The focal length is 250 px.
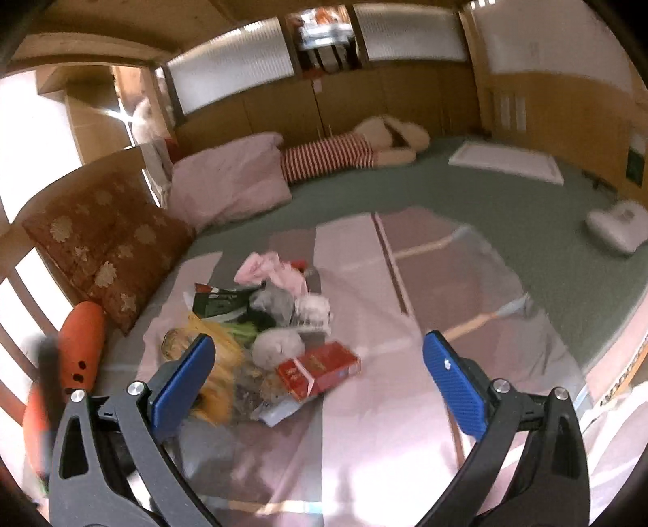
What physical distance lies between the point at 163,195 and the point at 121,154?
28.8cm

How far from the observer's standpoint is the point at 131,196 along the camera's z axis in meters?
0.624

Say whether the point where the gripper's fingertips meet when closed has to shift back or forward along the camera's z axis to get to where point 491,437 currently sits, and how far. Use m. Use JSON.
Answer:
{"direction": "back", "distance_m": 0.085}

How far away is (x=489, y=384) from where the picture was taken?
0.067 metres

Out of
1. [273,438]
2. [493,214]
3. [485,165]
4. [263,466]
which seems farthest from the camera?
[485,165]

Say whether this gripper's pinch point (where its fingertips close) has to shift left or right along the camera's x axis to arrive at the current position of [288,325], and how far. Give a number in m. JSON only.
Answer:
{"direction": "left", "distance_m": 0.046}

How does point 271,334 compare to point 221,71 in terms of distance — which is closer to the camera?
point 271,334

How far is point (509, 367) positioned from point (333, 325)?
0.873 feet

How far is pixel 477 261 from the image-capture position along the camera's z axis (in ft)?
1.267

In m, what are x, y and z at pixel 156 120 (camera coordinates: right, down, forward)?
(-0.931, -0.812, 1.007)

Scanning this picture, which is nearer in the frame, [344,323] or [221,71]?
[344,323]

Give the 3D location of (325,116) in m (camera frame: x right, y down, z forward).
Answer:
(0.020, -0.790, 1.179)

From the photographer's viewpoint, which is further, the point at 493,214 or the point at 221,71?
the point at 221,71

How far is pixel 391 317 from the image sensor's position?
13.74 inches

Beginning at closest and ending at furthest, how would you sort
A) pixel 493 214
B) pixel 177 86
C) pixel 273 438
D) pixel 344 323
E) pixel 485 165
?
1. pixel 273 438
2. pixel 344 323
3. pixel 493 214
4. pixel 485 165
5. pixel 177 86

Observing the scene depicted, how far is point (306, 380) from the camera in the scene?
26.2 cm

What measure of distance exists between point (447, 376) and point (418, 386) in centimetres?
20.8

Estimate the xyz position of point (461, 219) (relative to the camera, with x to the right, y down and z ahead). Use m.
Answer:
(0.329, -0.103, 0.513)

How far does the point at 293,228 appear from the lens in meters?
0.672

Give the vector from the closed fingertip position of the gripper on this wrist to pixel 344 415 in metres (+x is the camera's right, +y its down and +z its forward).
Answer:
(0.026, 0.139, 0.122)

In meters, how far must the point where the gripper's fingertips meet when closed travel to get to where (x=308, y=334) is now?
0.255

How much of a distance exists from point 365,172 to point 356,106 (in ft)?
1.776

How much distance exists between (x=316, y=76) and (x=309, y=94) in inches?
4.91

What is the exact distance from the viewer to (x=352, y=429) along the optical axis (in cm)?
23.5

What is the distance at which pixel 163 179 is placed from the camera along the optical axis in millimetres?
1005

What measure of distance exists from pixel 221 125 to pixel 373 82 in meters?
0.867

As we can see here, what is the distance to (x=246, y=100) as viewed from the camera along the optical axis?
3.607 ft
